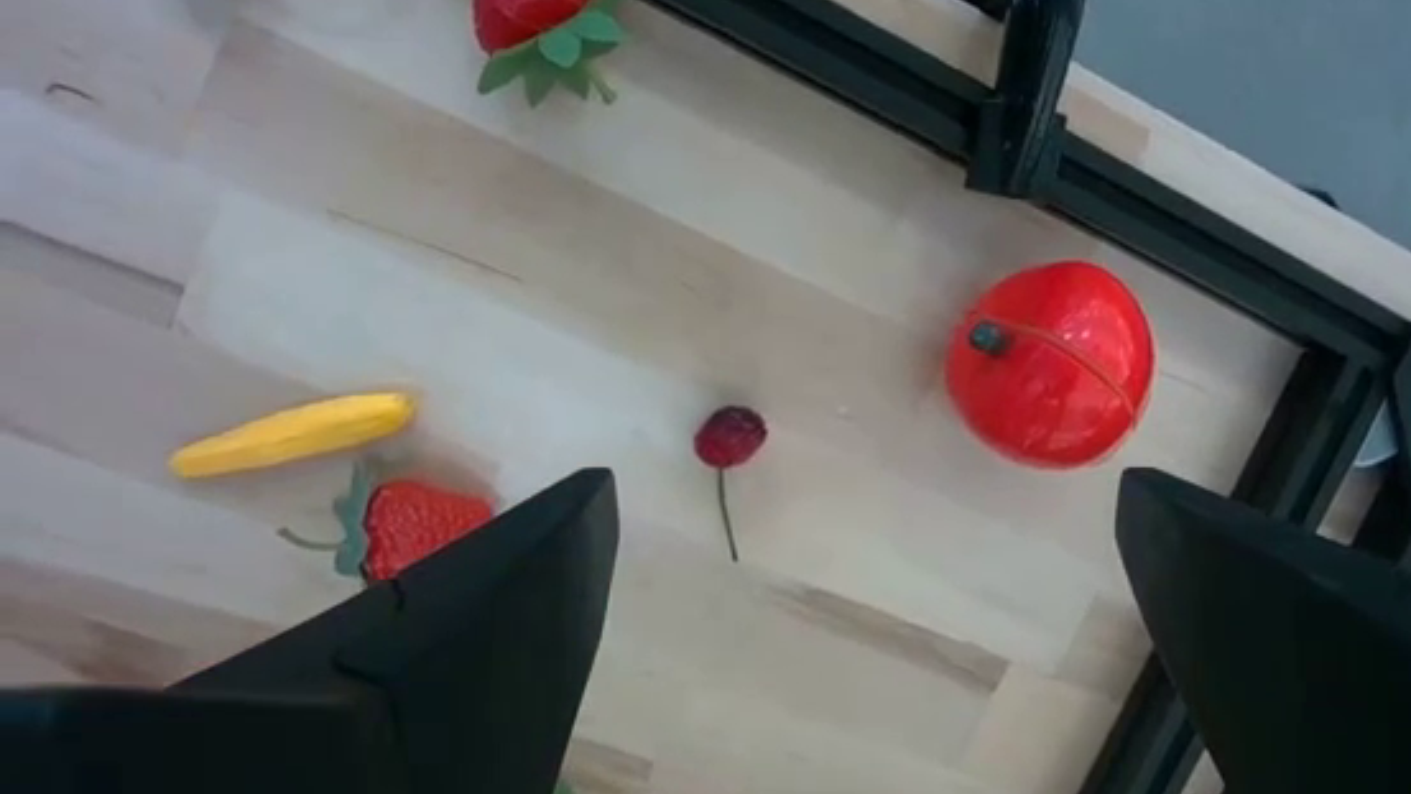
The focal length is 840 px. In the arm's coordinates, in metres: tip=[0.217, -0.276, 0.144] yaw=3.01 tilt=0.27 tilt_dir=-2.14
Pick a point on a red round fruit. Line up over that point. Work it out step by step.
Red round fruit: at (1049, 363)
Spot straight below the gripper: (787, 365)
Gap right in the image ≈ 0.066 m
Gap up in the image ≈ 0.006 m
Image right, in the arm's axes = (cos(yaw), sin(yaw)) = (cos(3.01), sin(3.01)) = (-0.991, 0.131)
Image up, in the arm's axes = (-sin(yaw), cos(yaw)) = (-0.131, -0.991)
Move = gap right · image right + gap up · image up = 0.066 · (-0.991, 0.131) + 0.006 · (-0.131, -0.991) = (-0.066, 0.003) m
Target = tip + move = (0.217, -0.276) + (-0.066, 0.003) = (0.151, -0.273) m
Length of the move = √((-0.066)² + 0.003²) = 0.066 m
Lined up before the move (within 0.02 m)? 0.066 ≥ 0.02, so no
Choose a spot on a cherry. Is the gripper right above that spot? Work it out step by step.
Cherry: at (731, 437)
Spot straight below the gripper: (787, 365)
Gap right in the image ≈ -0.018 m
Gap up in the image ≈ -0.018 m
Image right, in the arm's axes = (cos(yaw), sin(yaw)) = (cos(3.01), sin(3.01)) = (-0.991, 0.131)
Image up, in the arm's axes = (-sin(yaw), cos(yaw)) = (-0.131, -0.991)
Move = gap right · image right + gap up · image up = -0.018 · (-0.991, 0.131) + (-0.018) · (-0.131, -0.991) = (0.020, 0.015) m
Target = tip + move = (0.217, -0.276) + (0.020, 0.015) = (0.237, -0.261) m
Length of the move = √(0.020² + 0.015²) = 0.025 m
Lined up (within 0.02 m)? 0.025 ≥ 0.02, so no
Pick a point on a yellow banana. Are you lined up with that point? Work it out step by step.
Yellow banana: at (292, 437)
Spot straight below the gripper: (787, 365)
Gap right in the image ≈ -0.140 m
Gap up in the image ≈ -0.018 m
Image right, in the arm's axes = (cos(yaw), sin(yaw)) = (cos(3.01), sin(3.01)) = (-0.991, 0.131)
Image up, in the arm's axes = (-sin(yaw), cos(yaw)) = (-0.131, -0.991)
Move = gap right · image right + gap up · image up = -0.140 · (-0.991, 0.131) + (-0.018) · (-0.131, -0.991) = (0.141, -0.001) m
Target = tip + move = (0.217, -0.276) + (0.141, -0.001) = (0.358, -0.277) m
Length of the move = √(0.141² + (-0.001)²) = 0.141 m
Lined up (within 0.02 m)? 0.141 ≥ 0.02, so no
